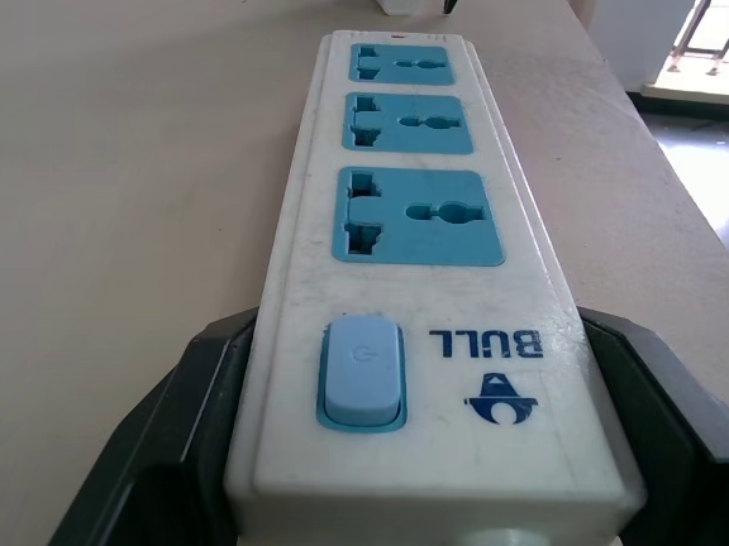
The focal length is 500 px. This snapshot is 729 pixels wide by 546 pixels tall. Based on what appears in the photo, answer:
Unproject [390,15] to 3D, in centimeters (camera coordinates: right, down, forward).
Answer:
(1.6, -15.5, 30.2)

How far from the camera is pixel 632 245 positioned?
16.2cm

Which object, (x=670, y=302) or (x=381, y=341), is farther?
(x=670, y=302)

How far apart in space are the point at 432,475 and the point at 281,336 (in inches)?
1.23

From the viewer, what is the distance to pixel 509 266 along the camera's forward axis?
0.094 meters

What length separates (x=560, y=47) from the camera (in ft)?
0.916

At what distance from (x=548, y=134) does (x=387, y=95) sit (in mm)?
95

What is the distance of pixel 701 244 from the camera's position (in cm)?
16.3

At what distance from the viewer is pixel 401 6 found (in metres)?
0.298

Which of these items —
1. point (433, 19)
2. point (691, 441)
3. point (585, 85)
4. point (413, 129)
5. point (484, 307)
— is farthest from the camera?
point (433, 19)

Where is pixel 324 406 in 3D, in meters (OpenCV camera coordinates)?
(-0.006, 0.019, 0.070)

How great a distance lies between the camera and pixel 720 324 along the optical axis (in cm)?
13.9

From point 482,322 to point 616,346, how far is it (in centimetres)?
2.0

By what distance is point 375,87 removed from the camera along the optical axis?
0.154 meters

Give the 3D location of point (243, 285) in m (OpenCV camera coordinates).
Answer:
(-0.034, 0.003, 0.142)

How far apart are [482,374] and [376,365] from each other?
0.016 meters

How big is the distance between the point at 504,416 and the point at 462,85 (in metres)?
0.117

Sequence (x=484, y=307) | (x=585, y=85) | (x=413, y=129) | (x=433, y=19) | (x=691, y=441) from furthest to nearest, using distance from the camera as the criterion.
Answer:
(x=433, y=19), (x=585, y=85), (x=413, y=129), (x=484, y=307), (x=691, y=441)

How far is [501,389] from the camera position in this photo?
0.240 ft

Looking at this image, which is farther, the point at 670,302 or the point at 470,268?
the point at 670,302

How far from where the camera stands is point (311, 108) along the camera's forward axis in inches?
5.76

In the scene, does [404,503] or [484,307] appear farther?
[484,307]

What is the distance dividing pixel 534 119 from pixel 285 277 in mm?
170
